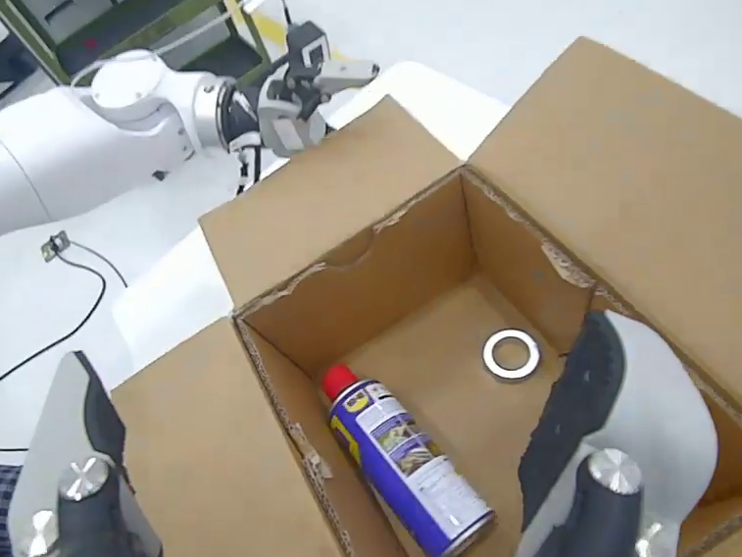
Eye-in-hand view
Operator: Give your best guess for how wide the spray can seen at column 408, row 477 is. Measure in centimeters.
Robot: 6.6 cm.
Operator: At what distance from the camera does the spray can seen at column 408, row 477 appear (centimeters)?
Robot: 37.7 cm.
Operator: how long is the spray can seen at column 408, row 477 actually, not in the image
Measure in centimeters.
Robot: 20.2 cm.
